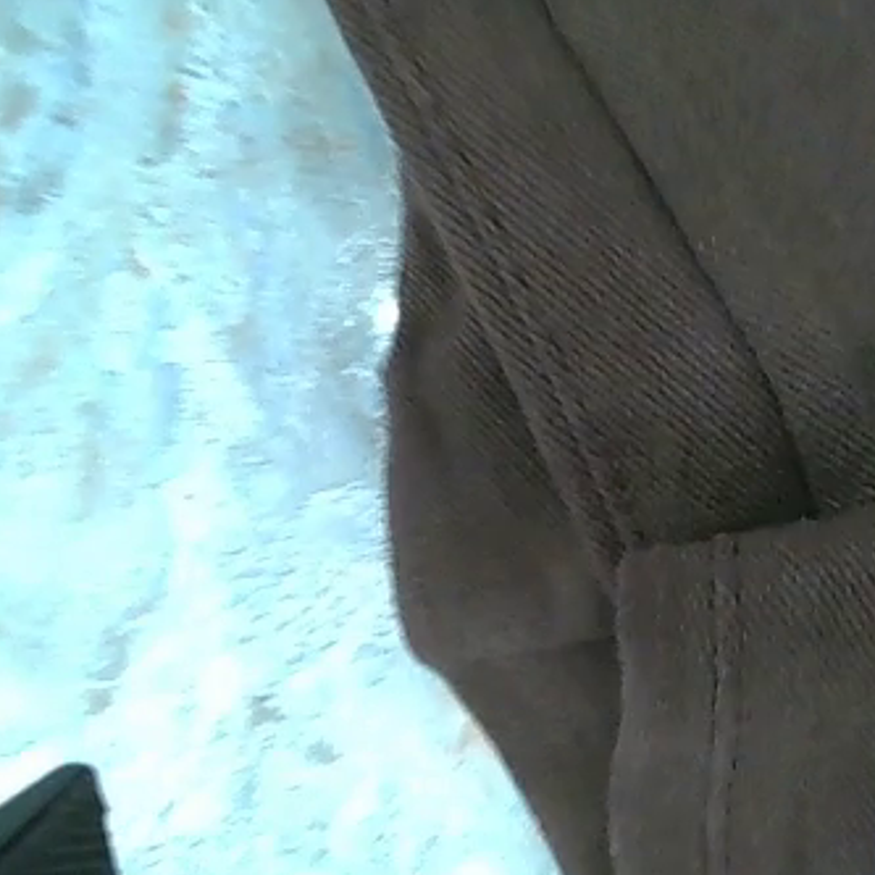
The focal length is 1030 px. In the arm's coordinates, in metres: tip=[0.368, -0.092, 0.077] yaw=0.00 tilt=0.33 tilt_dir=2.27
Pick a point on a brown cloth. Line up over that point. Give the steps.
Brown cloth: at (855, 377)
Where the gripper would land: (574, 628)
Gap right in the image ~ 0.036 m
Gap up in the image ~ 0.036 m
Image right, in the arm's axes = (cos(yaw), sin(yaw)) = (cos(0.00), sin(0.00)) = (1.000, 0.000)
Image up, in the arm's axes = (-sin(yaw), cos(yaw)) = (0.000, 1.000)
Move = gap right * image right + gap up * image up = 0.036 * (1.000, 0.000) + 0.036 * (0.000, 1.000) = (0.036, 0.036) m
Goal = tip + move = (0.368, -0.092) + (0.036, 0.036) = (0.404, -0.056) m
Distance to move = sqrt(0.036**2 + 0.036**2) = 0.051 m
Lined up already (within 0.02 m)? 0.051 >= 0.02, so no
